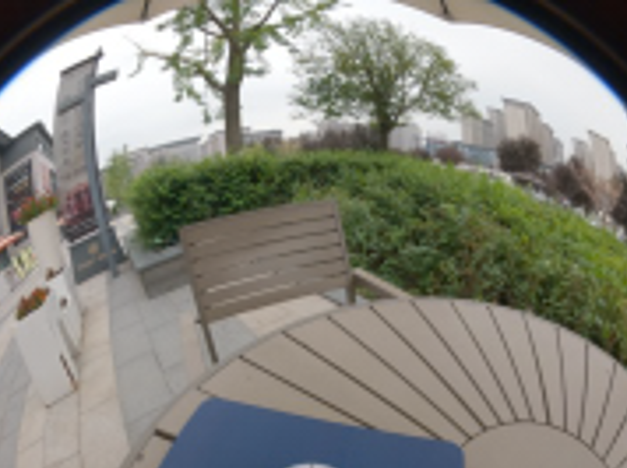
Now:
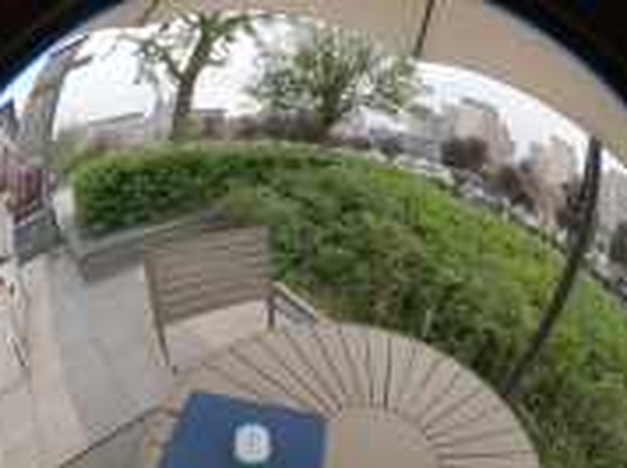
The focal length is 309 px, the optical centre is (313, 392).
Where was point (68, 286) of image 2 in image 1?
[129, 300]
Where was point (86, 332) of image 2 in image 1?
[143, 345]
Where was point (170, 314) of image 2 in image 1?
[218, 308]
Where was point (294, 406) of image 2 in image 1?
[398, 428]
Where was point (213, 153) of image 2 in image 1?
[272, 160]
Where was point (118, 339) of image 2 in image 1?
[177, 351]
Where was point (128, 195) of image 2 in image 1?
[186, 205]
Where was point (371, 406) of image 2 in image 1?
[531, 423]
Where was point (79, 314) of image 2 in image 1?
[137, 327]
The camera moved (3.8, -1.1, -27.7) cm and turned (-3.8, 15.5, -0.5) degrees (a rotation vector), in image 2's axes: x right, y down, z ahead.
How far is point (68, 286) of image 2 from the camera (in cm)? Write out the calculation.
Match in image 1: (129, 300)
Lens distortion: too large to triangulate
Estimated depth: about 212.2 cm
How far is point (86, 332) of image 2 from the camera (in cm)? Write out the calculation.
Match in image 1: (143, 345)
Lens distortion: too large to triangulate
Estimated depth: about 170.0 cm
